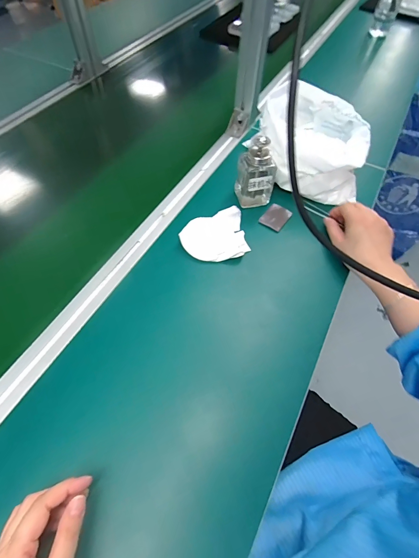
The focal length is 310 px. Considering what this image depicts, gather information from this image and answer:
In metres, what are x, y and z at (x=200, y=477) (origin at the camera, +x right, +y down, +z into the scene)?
(-0.012, 0.258, 0.400)

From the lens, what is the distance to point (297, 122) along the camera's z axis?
1.852 feet

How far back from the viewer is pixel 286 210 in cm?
54.1

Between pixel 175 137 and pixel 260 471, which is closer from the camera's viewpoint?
pixel 260 471

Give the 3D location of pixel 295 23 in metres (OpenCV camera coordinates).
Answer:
(0.293, -0.867, 1.043)

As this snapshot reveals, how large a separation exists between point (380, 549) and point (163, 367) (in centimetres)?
30.3

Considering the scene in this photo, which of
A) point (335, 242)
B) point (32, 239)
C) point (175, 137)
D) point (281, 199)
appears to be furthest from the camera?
point (175, 137)

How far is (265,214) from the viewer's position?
0.54m

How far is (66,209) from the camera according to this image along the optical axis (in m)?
1.09

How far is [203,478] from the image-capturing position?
401 millimetres

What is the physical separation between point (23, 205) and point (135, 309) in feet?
2.57

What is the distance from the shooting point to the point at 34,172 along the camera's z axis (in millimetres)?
1020

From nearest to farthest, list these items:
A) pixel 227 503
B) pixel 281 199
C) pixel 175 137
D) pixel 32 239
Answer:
pixel 227 503 < pixel 281 199 < pixel 32 239 < pixel 175 137

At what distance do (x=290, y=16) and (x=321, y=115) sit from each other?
0.66m

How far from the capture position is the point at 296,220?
0.53 metres

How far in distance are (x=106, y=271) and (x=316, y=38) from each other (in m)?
0.94

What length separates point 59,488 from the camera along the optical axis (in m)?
0.28

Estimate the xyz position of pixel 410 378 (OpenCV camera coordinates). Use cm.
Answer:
(25.6, 12.7, 39.2)

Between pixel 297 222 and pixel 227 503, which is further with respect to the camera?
pixel 297 222

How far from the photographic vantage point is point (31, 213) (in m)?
1.02

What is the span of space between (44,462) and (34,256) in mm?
848

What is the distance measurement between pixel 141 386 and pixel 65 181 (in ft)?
2.97
